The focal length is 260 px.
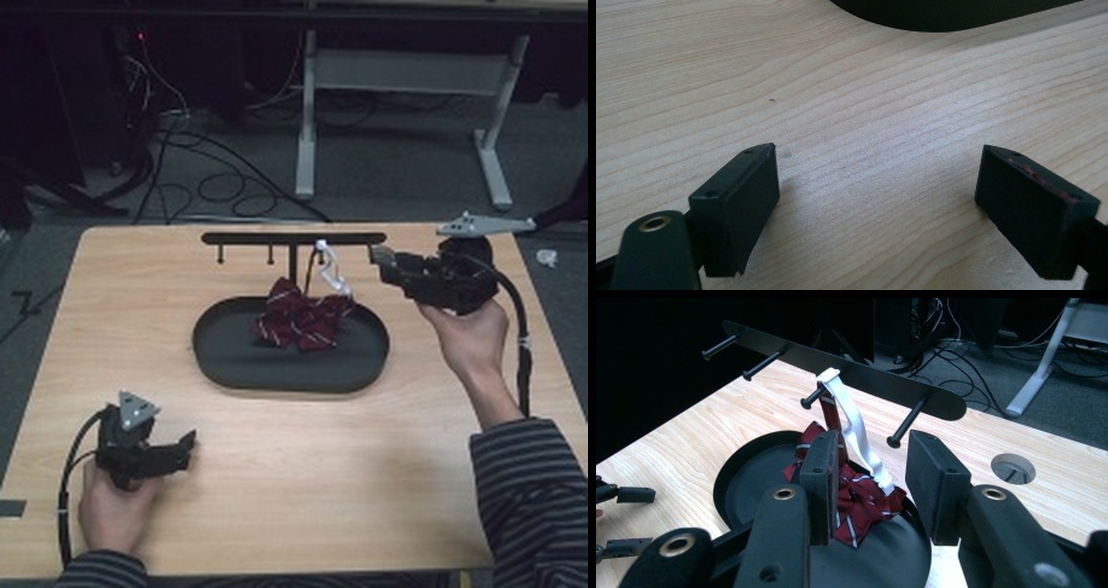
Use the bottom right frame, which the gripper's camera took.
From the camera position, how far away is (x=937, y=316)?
170.2 cm

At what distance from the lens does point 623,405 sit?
0.803 meters

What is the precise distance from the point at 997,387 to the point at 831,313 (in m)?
1.000

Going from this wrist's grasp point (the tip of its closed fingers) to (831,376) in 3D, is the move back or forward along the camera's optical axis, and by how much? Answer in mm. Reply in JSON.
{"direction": "forward", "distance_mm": 68}

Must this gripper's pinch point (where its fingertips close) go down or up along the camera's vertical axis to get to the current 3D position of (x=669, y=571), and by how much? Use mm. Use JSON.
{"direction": "down", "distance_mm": 17}

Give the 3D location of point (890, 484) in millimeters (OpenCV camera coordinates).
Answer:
(34, 37, 230)

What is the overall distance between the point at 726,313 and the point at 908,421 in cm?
110.3

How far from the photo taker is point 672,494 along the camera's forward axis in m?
0.379

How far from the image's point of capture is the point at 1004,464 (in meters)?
0.350

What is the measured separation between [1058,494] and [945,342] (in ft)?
5.751

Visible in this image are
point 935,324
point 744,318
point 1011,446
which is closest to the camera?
point 1011,446

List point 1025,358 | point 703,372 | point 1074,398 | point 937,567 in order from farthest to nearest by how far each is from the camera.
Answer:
point 1025,358
point 1074,398
point 703,372
point 937,567

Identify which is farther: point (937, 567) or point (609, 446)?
point (609, 446)

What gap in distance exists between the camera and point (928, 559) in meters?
0.250

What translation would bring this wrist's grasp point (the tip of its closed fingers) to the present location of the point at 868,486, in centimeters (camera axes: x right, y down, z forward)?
(0.8, 3.8, 15.6)

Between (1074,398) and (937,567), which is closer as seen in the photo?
(937,567)

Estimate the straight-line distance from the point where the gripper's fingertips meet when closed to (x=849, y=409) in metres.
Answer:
0.085

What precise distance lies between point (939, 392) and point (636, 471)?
0.488 m

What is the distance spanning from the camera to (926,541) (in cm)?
27.2

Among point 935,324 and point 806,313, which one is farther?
point 935,324

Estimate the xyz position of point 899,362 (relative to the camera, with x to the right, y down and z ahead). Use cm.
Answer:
(31.0, -51.6, 168.9)

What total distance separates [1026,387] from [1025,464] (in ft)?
4.102

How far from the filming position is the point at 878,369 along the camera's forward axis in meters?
0.172

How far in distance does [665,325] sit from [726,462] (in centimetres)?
74.3

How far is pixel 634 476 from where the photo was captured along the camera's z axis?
416 mm

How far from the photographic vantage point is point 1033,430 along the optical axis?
14.41 inches

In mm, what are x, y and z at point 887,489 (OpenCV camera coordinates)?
(32, 41, 231)
